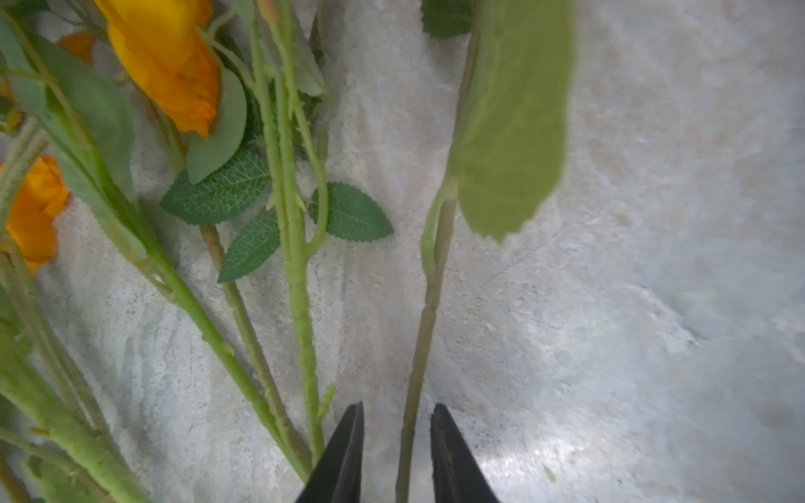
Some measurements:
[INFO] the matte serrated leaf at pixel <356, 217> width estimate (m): 0.020
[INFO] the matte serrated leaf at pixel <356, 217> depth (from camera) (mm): 101
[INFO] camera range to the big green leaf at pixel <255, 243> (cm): 10.6
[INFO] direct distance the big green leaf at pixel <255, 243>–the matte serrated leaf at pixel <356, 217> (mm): 40
